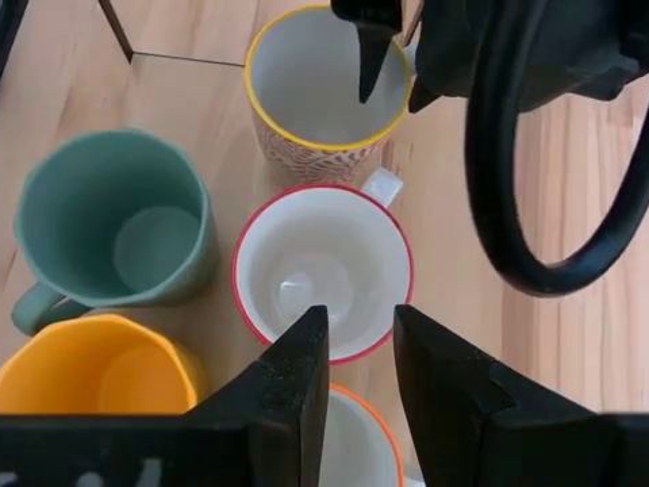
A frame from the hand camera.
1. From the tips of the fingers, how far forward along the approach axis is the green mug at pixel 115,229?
7.1 in
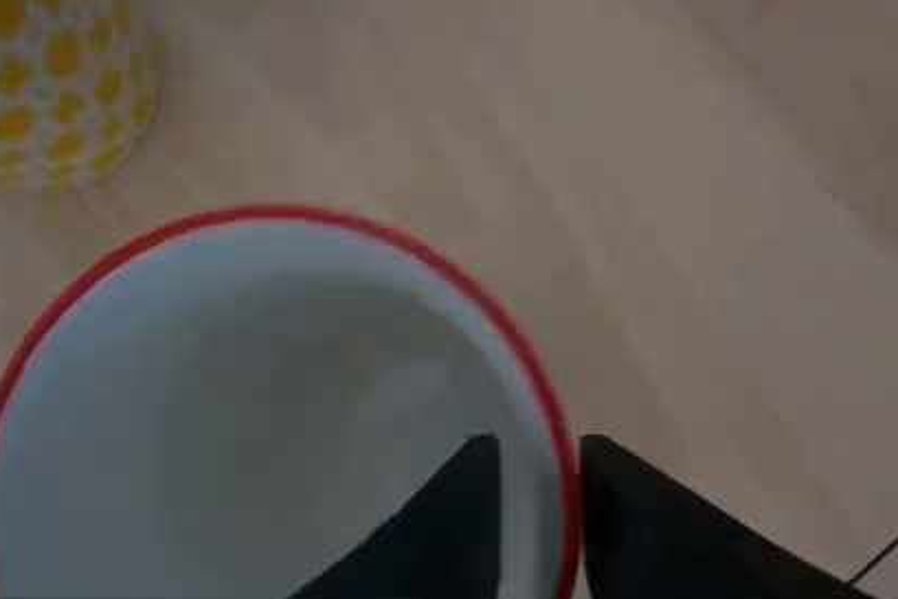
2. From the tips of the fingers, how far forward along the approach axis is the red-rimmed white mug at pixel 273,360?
1.2 in
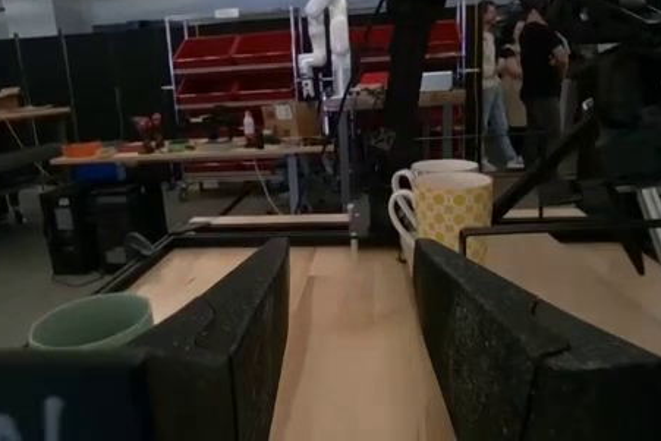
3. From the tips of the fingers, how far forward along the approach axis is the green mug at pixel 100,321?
9.2 in
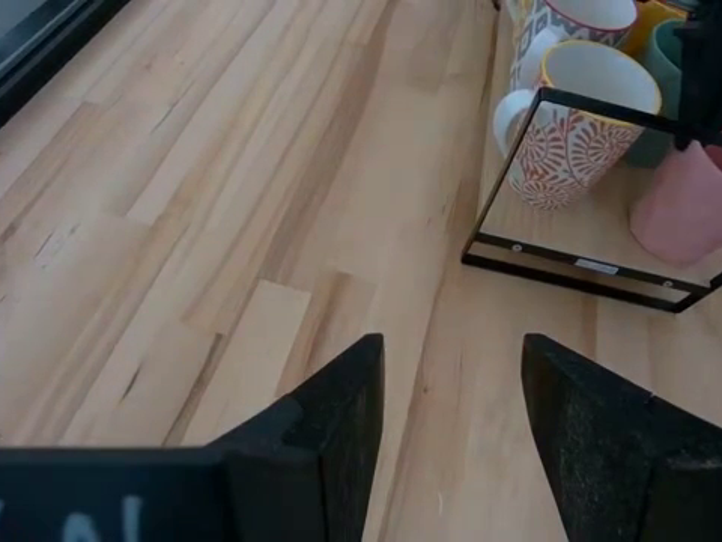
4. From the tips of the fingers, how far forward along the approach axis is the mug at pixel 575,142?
9.5 in
